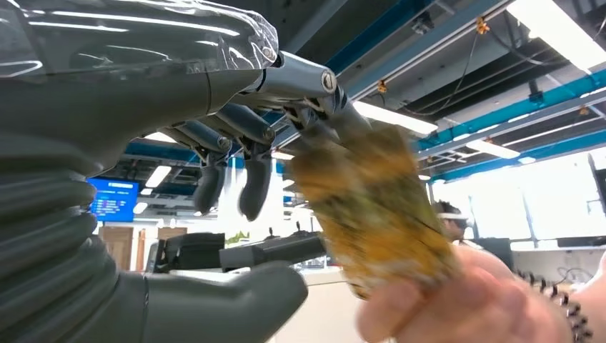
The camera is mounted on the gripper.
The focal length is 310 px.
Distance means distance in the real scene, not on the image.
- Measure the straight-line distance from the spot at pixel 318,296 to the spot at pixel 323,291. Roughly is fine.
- 1 cm
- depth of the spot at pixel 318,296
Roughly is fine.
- 42 cm
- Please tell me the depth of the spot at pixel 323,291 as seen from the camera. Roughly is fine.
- 43 cm
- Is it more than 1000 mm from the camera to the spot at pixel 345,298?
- No
